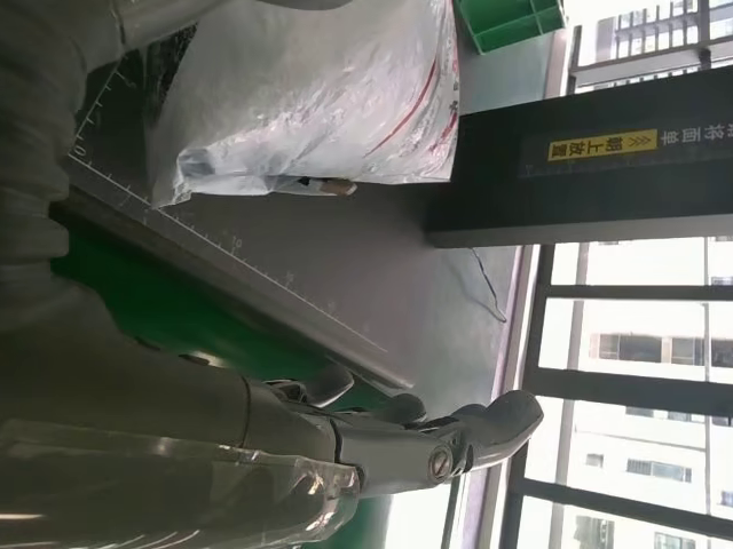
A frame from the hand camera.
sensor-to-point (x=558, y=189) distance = 44.7 cm
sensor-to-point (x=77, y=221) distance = 23.3 cm
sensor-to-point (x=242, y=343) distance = 35.8 cm
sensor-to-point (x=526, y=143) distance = 48.8 cm
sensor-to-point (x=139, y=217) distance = 24.4 cm
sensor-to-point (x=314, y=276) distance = 35.8 cm
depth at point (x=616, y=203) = 40.9 cm
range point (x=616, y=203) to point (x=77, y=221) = 39.0 cm
